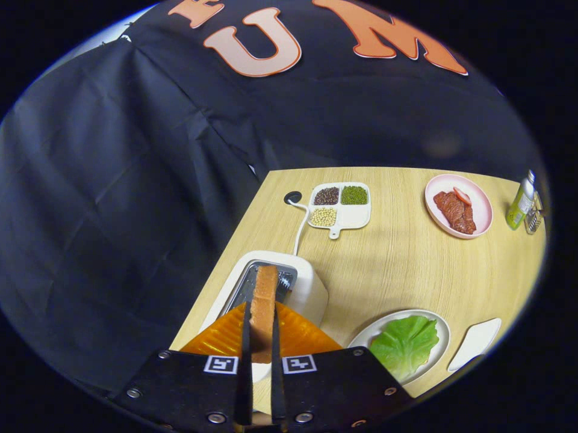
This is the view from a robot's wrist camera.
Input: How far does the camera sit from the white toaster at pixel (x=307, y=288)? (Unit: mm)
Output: About 221 mm.
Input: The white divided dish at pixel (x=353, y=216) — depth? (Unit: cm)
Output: 45.2 cm, roughly.
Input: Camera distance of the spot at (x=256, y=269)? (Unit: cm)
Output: The depth is 26.7 cm.
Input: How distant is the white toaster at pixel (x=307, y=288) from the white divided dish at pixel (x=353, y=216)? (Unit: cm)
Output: Approximately 28.3 cm.
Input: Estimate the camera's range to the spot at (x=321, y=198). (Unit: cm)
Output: The depth is 52.6 cm.
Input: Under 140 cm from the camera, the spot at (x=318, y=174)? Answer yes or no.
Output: Yes
